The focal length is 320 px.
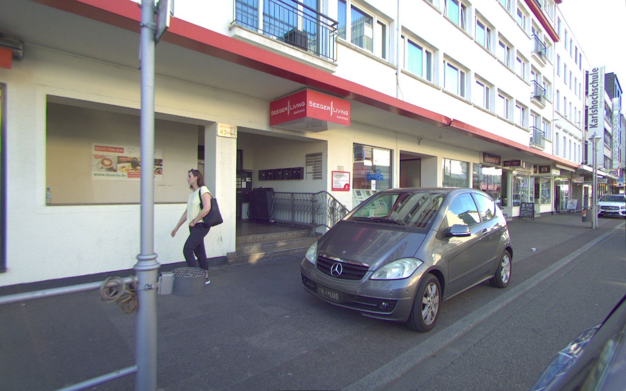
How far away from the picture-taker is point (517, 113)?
18.4 metres

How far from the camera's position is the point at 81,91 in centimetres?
480

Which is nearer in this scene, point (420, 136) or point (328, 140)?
point (328, 140)

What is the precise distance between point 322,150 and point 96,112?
503cm

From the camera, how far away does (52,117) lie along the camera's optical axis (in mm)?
6167

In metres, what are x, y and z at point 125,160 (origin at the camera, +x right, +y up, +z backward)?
(-3.95, 0.65, -6.98)

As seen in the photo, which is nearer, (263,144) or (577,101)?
(263,144)

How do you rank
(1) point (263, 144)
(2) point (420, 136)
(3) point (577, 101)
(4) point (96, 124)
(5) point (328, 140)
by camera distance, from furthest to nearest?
(3) point (577, 101) > (2) point (420, 136) > (1) point (263, 144) > (5) point (328, 140) > (4) point (96, 124)

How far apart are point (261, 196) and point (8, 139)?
5897 mm

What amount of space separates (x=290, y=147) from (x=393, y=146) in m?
3.34

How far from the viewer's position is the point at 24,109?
4379mm

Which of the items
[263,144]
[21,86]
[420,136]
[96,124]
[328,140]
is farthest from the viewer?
[420,136]

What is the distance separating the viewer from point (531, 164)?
20.0 metres

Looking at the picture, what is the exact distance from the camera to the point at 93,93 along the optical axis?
16.1 ft

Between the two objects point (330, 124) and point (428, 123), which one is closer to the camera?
point (330, 124)

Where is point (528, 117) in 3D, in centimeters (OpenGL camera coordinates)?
(1380, 449, -2035)

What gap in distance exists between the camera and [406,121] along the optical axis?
910cm

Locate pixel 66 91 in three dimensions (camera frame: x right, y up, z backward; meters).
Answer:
(-3.50, 1.39, -4.67)

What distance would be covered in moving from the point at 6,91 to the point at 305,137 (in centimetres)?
540

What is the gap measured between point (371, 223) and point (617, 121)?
67576 millimetres

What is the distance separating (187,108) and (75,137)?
2.52 meters

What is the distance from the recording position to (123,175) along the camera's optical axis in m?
6.95

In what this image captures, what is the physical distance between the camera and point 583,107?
3199cm
